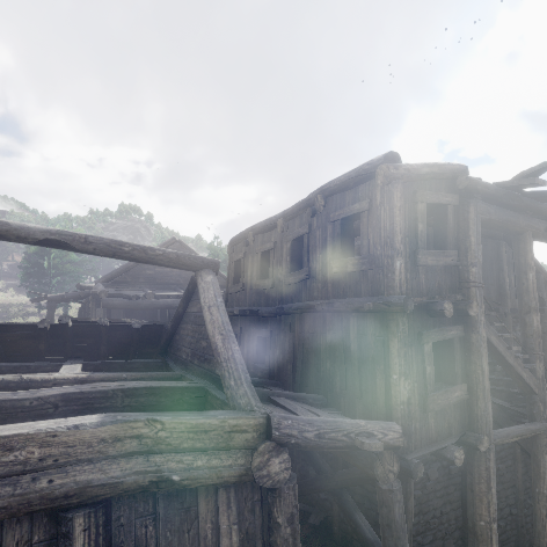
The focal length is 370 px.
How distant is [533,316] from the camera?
28.1 feet

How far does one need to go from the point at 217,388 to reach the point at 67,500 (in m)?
3.03

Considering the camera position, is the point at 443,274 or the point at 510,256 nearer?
the point at 443,274

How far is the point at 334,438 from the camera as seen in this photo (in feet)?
16.9

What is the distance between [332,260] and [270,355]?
3.95 m

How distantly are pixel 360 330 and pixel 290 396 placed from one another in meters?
1.99

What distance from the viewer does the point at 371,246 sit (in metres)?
7.47

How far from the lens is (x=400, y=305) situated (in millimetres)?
6451

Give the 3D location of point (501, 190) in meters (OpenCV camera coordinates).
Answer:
(5.15, -1.85, 8.12)

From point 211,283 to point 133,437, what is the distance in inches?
187

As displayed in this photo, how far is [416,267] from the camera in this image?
7226mm

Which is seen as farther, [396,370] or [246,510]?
[396,370]

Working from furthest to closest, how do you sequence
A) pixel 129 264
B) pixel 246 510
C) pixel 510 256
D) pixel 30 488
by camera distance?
pixel 129 264
pixel 510 256
pixel 246 510
pixel 30 488

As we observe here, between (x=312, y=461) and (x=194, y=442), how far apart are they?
5392 mm

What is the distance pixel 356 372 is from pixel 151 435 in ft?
14.6

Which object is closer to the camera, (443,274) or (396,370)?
(396,370)

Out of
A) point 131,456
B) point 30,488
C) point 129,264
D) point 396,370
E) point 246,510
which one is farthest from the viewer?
point 129,264

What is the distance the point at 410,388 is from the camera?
21.5 feet

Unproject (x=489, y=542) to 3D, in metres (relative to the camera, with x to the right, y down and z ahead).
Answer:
(4.33, 5.39, 6.73)

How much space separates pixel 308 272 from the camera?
9.49 m

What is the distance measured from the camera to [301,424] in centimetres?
503

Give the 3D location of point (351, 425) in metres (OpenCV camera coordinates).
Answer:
(1.20, 2.32, 5.40)

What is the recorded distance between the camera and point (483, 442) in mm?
6936
